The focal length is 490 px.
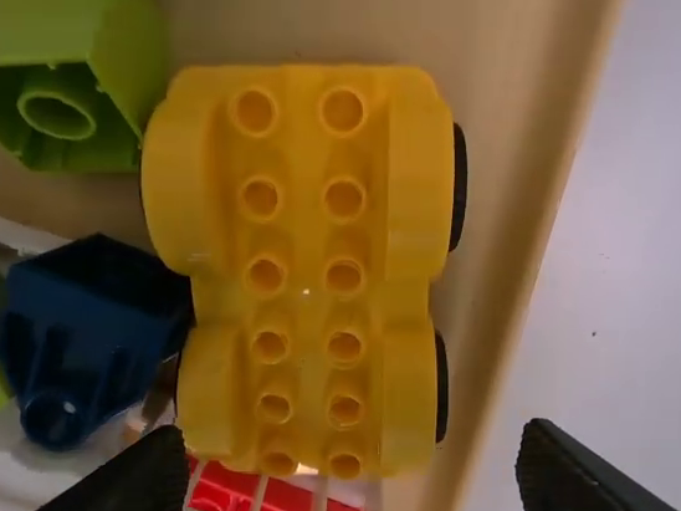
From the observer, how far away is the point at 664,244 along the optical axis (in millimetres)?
117

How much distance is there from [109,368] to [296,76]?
0.069 meters

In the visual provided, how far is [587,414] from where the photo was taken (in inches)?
5.33

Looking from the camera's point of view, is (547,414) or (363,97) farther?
(547,414)

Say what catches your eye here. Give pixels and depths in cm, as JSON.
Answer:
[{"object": "wooden tray", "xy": [553, 157], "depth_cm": 11.0}]

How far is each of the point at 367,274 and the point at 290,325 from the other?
0.065 feet

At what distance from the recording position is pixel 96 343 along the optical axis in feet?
0.323

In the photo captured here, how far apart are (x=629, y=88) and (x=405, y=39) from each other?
0.051 m

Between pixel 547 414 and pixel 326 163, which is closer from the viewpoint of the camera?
pixel 326 163

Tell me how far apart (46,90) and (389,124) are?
63 millimetres

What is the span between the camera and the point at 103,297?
0.315 feet

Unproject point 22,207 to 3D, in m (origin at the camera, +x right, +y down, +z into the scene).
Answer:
(-0.082, -0.012, 0.126)

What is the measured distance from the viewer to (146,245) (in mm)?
127

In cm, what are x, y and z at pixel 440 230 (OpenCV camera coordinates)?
(1.8, -0.5, 8.9)

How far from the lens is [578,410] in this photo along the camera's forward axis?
13.5 centimetres

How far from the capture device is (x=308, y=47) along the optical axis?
0.107 meters

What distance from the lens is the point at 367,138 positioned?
0.090 m

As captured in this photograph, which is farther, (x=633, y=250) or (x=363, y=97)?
(x=633, y=250)
